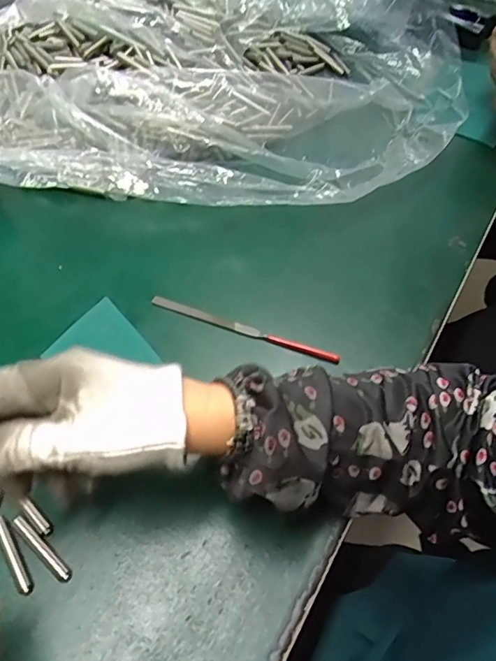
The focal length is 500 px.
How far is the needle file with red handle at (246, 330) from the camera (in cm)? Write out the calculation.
Edge pixels: (151, 300), (339, 362)
Physical span: about 15.8 cm
Span in the image = sqrt((339 - 151)^2 + (362 - 300)^2) = 198 px
Depth = focal length * physical span / span in the image = 500 * 15.8 / 198 = 39.9 cm
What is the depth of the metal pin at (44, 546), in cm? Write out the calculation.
Edge pixels: (15, 517), (69, 580)
Physical span: about 4.9 cm
Span in the image = sqrt((69 - 15)^2 + (580 - 517)^2) = 83 px
Depth = focal length * physical span / span in the image = 500 * 4.9 / 83 = 29.5 cm
